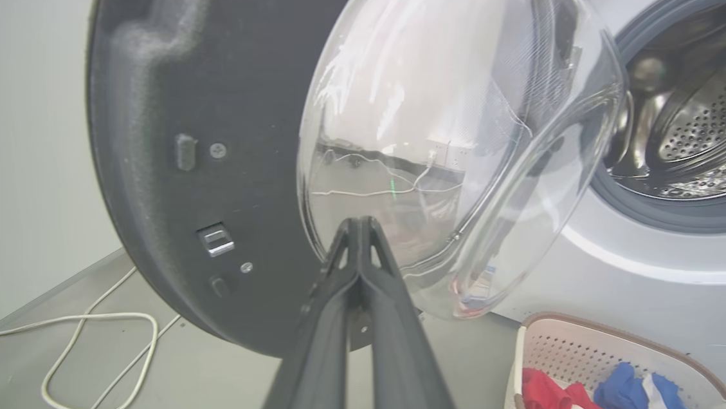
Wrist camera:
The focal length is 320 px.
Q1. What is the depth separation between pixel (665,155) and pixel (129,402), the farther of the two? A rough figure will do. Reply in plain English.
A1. Roughly 5 in farther from the camera.

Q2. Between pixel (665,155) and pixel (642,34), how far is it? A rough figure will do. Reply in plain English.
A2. Roughly 7 in in a straight line.

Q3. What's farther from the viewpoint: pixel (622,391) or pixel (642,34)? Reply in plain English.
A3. Farther: pixel (622,391)

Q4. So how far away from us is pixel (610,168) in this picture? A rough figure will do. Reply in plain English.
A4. Its depth is about 18 in.

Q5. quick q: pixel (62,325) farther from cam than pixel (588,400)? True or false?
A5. true

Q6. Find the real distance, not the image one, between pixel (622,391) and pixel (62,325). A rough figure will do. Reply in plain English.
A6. Around 44 in.

